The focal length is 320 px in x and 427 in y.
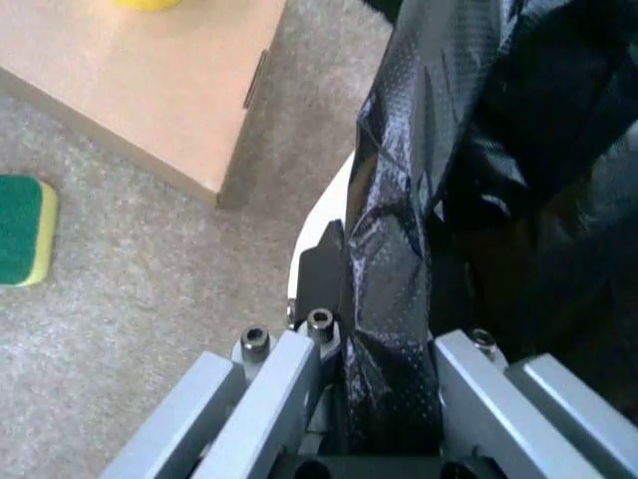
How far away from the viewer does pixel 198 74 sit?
279mm

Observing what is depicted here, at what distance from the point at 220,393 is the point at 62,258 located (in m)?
0.287

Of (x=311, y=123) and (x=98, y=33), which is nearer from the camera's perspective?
(x=98, y=33)

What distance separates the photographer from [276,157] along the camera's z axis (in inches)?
14.04

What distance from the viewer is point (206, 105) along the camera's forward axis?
279 mm

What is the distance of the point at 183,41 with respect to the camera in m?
0.277

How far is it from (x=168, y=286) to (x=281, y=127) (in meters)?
0.173

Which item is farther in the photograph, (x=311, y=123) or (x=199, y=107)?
(x=311, y=123)

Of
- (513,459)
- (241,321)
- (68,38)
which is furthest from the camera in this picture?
(241,321)

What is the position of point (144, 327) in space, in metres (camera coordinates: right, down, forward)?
(-0.161, 0.059, 0.297)

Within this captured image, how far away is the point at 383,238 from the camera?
86 millimetres

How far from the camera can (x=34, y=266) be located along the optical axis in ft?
0.834

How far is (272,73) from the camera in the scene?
36.3cm

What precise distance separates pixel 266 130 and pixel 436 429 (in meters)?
0.315

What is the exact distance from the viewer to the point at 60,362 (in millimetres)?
272

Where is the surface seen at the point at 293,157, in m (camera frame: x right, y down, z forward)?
(-0.028, -0.071, 0.363)

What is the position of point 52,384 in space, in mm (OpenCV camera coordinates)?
(-225, 90, 269)

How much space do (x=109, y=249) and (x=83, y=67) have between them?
4.58 inches

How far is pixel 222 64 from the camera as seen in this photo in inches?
11.27

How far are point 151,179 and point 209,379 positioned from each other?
0.279 metres

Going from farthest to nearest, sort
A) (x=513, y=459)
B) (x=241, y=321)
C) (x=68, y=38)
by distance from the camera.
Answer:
(x=241, y=321) → (x=68, y=38) → (x=513, y=459)

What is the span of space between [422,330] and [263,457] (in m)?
0.044

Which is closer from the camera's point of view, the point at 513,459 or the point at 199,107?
the point at 513,459
